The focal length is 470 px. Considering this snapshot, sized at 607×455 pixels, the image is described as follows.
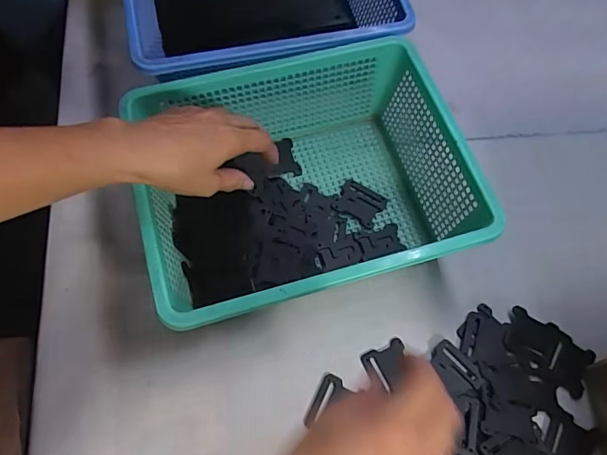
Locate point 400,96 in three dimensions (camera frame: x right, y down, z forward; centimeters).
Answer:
(10.4, -14.1, 50.5)

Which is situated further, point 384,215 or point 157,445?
point 384,215

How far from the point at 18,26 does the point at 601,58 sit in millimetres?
805

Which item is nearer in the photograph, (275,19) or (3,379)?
(3,379)

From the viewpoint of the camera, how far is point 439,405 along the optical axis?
10.27 inches

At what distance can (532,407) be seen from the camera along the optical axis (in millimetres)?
426

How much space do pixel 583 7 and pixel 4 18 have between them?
80.6 cm

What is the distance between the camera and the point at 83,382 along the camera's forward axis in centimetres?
43.3

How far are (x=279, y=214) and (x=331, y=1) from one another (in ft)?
1.096

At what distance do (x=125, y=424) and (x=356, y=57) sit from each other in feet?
1.362

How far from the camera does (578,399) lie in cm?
43.7

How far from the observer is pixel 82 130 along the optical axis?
31.1cm

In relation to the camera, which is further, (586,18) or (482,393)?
(586,18)

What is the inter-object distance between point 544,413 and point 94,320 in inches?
17.00

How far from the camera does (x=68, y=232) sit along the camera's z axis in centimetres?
49.0

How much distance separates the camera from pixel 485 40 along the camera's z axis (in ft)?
2.138

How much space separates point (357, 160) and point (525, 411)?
0.991 feet

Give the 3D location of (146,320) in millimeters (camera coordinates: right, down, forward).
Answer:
(-155, 92, 463)

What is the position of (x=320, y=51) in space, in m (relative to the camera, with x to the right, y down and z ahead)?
(0.017, -0.178, 0.477)

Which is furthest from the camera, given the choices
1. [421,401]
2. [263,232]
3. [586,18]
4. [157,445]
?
[586,18]

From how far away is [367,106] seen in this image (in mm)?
550

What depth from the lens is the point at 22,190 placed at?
1.008 feet

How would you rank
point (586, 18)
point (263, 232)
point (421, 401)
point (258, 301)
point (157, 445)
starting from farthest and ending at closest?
point (586, 18) → point (263, 232) → point (157, 445) → point (258, 301) → point (421, 401)
